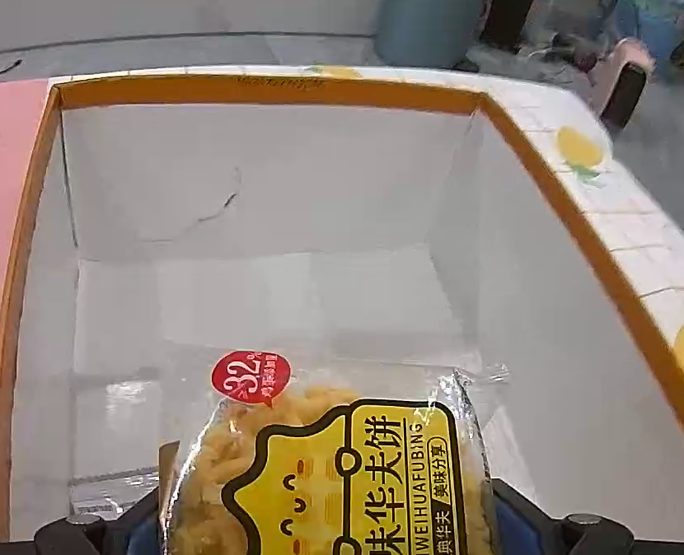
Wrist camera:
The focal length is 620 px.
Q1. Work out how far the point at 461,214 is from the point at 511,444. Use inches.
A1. 4.9in

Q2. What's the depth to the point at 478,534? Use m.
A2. 0.114m

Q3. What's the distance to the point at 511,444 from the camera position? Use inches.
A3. 11.2in

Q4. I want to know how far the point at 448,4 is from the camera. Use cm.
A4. 135.8cm

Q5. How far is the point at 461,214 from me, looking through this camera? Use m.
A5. 0.330m

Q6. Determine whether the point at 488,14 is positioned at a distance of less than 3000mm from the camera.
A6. Yes

